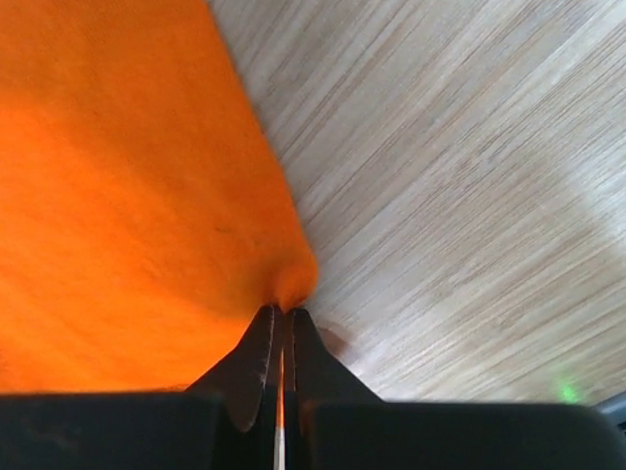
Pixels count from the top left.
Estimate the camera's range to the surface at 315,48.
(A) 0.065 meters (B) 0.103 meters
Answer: (B) 0.103 meters
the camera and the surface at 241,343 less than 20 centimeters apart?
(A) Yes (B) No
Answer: (A) Yes
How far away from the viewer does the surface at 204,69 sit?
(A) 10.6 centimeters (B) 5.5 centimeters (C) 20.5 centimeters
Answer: (A) 10.6 centimeters
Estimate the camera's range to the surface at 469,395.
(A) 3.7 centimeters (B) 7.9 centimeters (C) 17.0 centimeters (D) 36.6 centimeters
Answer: (C) 17.0 centimeters
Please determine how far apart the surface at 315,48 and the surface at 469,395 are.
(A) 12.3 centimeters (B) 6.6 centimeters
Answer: (A) 12.3 centimeters
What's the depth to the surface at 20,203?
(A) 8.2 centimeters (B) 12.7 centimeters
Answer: (B) 12.7 centimeters
